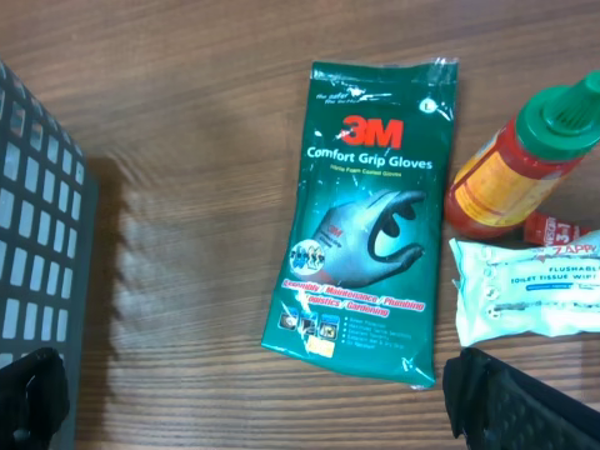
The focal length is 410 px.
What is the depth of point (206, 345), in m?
0.365
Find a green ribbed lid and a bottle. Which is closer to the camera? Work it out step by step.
Green ribbed lid: pixel (563, 119), depth ≈ 21.0 cm
Bottle: pixel (515, 170), depth ≈ 24.6 cm
Depths: 21.0 < 24.6
Closer: green ribbed lid
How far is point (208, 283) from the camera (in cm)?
38.3
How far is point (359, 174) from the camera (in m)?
0.370
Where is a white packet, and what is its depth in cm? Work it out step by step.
Position in the image: (551, 291)
Opposite edges: (548, 247), (553, 335)
Span in the image = √((553 - 548)² + (335 - 247)²) = 88 px
True span ≈ 6.6 cm
Distance = focal length · true span / span in the image = 410 · 6.6 / 88 = 30.8 cm
